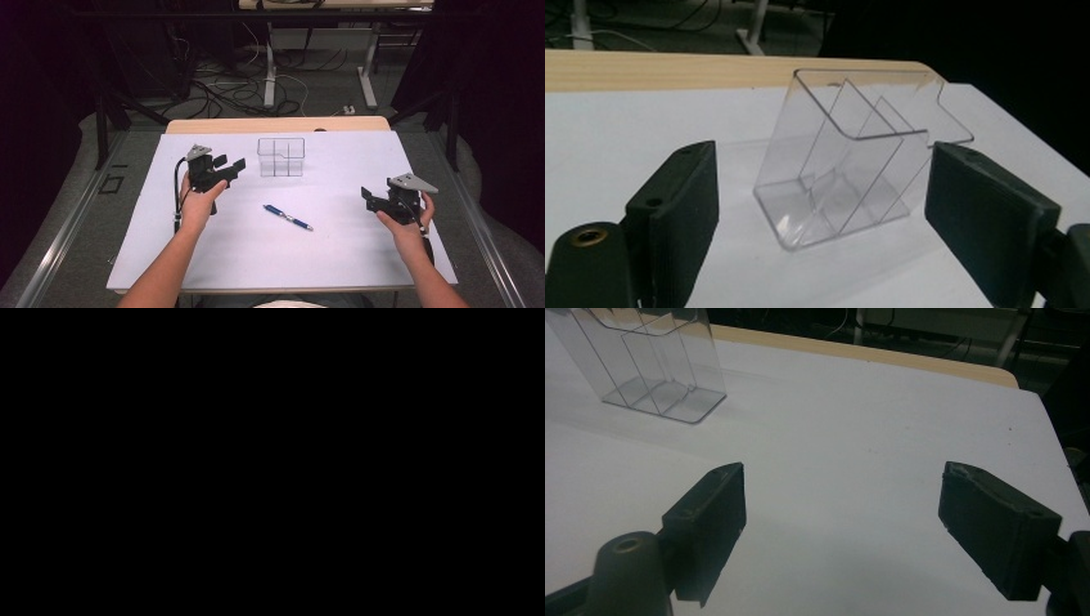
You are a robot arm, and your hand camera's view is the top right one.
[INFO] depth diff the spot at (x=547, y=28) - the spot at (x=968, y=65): 0.31 m
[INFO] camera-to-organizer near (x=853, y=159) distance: 0.19 m
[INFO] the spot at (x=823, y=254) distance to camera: 0.25 m
